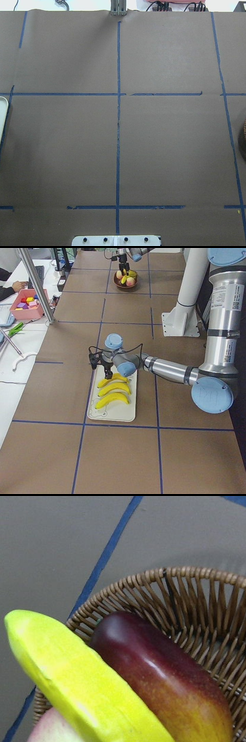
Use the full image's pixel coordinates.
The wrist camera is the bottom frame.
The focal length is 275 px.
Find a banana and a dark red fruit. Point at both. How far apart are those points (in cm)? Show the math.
Banana: pixel (97, 703), depth ≈ 13.6 cm
Dark red fruit: pixel (169, 679), depth ≈ 15.9 cm
Difference in the image plane ≈ 3.9 cm
Depth difference = 15.9 - 13.6 = 2.3 cm
Straight-line distance = √(difference in the image plane² + depth difference²) = √(3.9² + 2.3²) = 4.5 cm
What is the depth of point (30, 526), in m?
0.30
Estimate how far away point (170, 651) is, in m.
0.17
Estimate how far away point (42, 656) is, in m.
0.15
